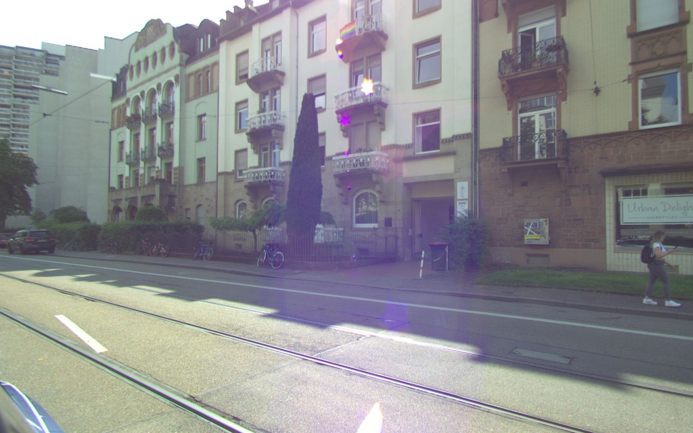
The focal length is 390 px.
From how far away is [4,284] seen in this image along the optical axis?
11190mm

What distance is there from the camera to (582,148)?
49.7 feet

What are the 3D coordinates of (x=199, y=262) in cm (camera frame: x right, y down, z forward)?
(-729, 223, 1935)

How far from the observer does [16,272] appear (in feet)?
48.6

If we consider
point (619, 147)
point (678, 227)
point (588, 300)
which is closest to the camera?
point (588, 300)

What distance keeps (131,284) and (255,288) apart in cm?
369

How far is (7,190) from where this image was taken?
151 feet

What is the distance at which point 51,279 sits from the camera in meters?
12.7

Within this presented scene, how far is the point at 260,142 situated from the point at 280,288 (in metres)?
17.1

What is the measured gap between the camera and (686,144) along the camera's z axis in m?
13.3

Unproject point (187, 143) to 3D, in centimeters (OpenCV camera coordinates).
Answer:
(-1329, -590, 3278)

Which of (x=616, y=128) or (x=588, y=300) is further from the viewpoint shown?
(x=616, y=128)

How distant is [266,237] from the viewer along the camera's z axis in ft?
73.4

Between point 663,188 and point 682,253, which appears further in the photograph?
point 663,188

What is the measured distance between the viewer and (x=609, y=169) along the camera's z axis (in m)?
14.5

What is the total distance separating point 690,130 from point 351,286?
41.0 ft

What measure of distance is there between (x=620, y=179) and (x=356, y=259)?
10690mm

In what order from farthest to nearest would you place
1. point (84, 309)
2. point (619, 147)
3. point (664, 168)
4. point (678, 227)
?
point (678, 227)
point (619, 147)
point (664, 168)
point (84, 309)

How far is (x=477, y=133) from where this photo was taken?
17.9 metres

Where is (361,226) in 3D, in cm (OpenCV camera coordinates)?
(80, 54, 2138)

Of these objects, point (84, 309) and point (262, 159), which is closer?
point (84, 309)

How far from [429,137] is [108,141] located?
137 feet

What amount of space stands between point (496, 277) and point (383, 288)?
3.43 meters
